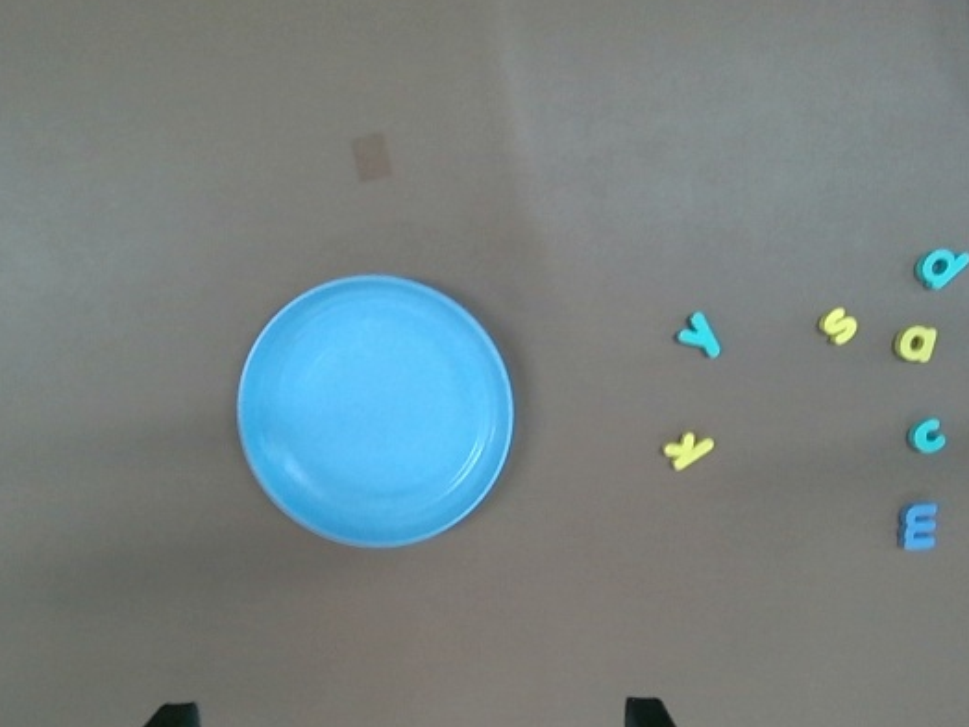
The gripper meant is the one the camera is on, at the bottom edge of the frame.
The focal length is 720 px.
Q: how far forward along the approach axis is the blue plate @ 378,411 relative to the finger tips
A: 37.7cm.
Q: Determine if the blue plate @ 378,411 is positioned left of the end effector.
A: Yes.
